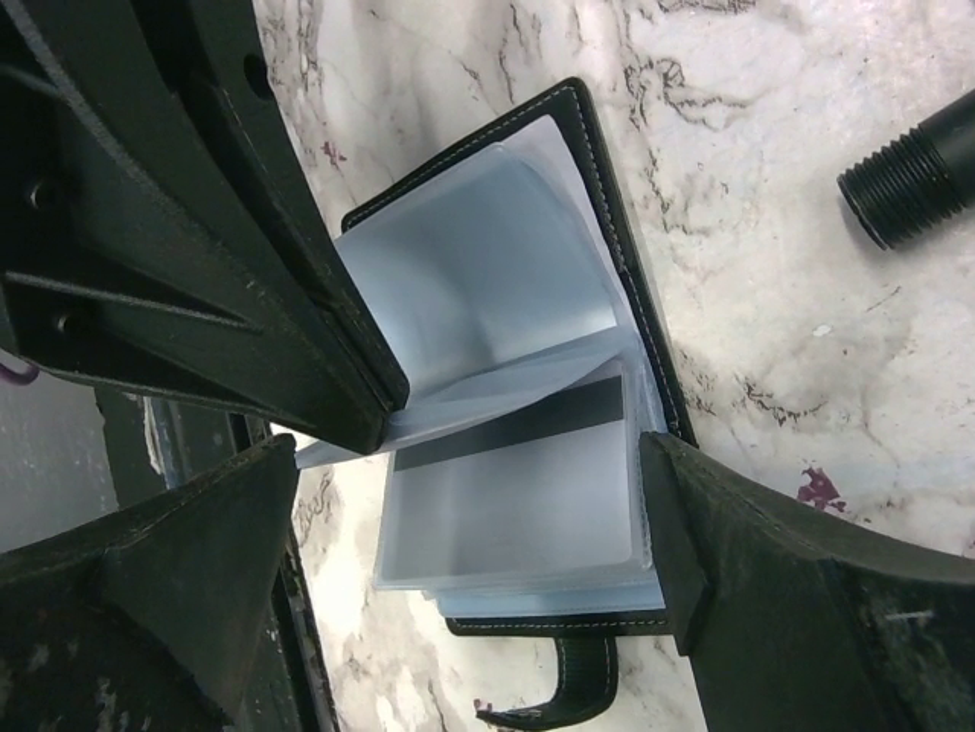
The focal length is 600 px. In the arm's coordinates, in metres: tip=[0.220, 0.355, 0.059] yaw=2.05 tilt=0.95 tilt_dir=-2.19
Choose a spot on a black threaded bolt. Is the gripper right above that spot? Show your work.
Black threaded bolt: pixel (916, 182)
Where the gripper would land: (520, 434)
Offset right in the image: about 0.093 m
Offset up in the image: about 0.057 m
Image right, in the arm's axes = (cos(yaw), sin(yaw)) = (cos(2.05), sin(2.05)) = (-0.461, 0.887)
Image up, in the arm's axes = (-sin(yaw), cos(yaw)) = (-0.887, -0.461)
Move = offset right * image right + offset up * image up = 0.093 * (-0.461, 0.887) + 0.057 * (-0.887, -0.461) = (-0.093, 0.056) m
Target = tip + move = (0.220, 0.355) + (-0.093, 0.056) = (0.127, 0.411) m
Distance to move = sqrt((-0.093)^2 + 0.056^2) = 0.109 m
Lined up (within 0.02 m)? 0.109 >= 0.02, so no
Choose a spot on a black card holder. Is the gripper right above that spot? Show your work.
Black card holder: pixel (584, 636)
Where the gripper would land: (520, 434)
Offset right in the image: about 0.012 m
Offset up in the image: about -0.064 m
Image right, in the arm's axes = (cos(yaw), sin(yaw)) = (cos(2.05), sin(2.05)) = (-0.461, 0.887)
Image up, in the arm's axes = (-sin(yaw), cos(yaw)) = (-0.887, -0.461)
Move = offset right * image right + offset up * image up = 0.012 * (-0.461, 0.887) + (-0.064) * (-0.887, -0.461) = (0.051, 0.040) m
Target = tip + move = (0.220, 0.355) + (0.051, 0.040) = (0.271, 0.395) m
Distance to move = sqrt(0.051^2 + 0.040^2) = 0.065 m
Lined up (within 0.02 m)? 0.065 >= 0.02, so no
